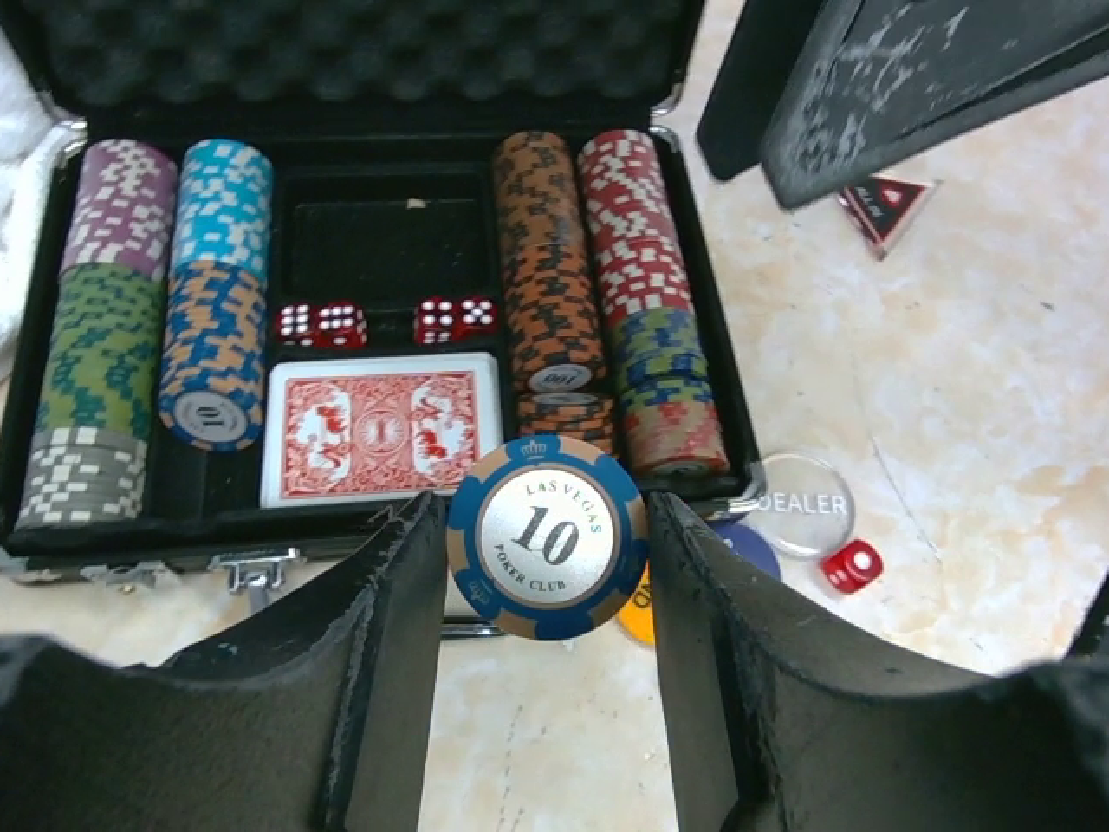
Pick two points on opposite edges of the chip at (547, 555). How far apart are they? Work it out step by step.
Actual size ≈ 3.9 cm
Endpoints: (547, 435), (547, 638)
Size in pixels = 638 − 435 = 203 px
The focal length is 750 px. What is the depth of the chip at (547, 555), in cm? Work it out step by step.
Distance = focal length × actual size / size in pixels = 750 × 3.9 / 203 = 14.4 cm
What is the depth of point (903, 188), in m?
0.422
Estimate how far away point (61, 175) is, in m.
0.337
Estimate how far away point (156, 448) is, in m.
0.299
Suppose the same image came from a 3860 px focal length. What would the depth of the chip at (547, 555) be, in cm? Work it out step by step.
Distance = focal length × actual size / size in pixels = 3860 × 3.9 / 203 = 74.2 cm
